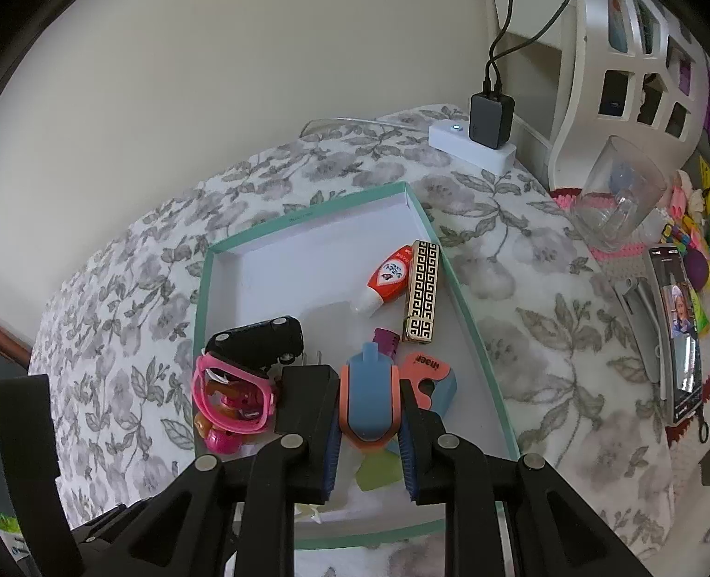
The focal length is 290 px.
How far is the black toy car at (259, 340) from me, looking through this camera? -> 0.192 m
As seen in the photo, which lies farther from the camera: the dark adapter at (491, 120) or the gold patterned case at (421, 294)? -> the dark adapter
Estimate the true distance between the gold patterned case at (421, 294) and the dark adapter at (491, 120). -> 0.231 m
